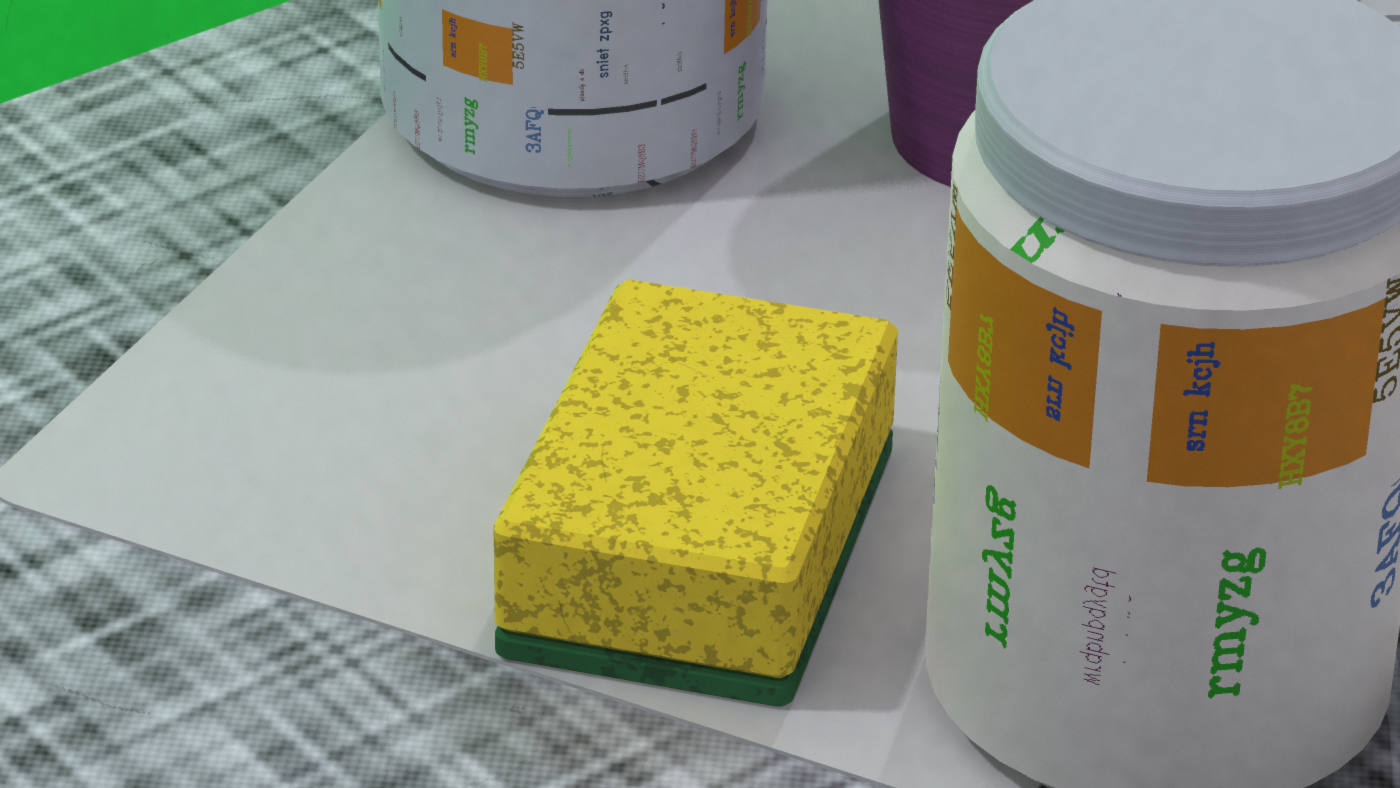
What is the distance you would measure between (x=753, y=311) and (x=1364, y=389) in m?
0.164

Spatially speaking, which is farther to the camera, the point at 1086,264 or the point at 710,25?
the point at 710,25

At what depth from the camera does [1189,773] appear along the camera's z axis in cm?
79.8

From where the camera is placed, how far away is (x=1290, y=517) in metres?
0.769

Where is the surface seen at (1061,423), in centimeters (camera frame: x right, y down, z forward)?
(6.2, 0.5, 76.4)

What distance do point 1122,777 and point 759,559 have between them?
78 millimetres

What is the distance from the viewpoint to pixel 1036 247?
2.470 feet

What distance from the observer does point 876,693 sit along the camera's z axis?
33.01 inches

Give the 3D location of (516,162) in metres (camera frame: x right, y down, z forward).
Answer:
(-0.040, -0.050, 0.971)

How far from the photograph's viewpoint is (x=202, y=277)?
95.4 cm

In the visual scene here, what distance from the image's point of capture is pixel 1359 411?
0.763 m

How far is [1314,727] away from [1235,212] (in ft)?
0.372

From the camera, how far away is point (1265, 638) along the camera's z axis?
78.3 centimetres

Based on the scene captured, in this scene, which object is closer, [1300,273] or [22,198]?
[1300,273]

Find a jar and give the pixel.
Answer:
(1172, 394)

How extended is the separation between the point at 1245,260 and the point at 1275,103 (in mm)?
33

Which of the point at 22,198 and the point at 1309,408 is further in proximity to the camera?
the point at 22,198

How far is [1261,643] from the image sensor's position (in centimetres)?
78.3
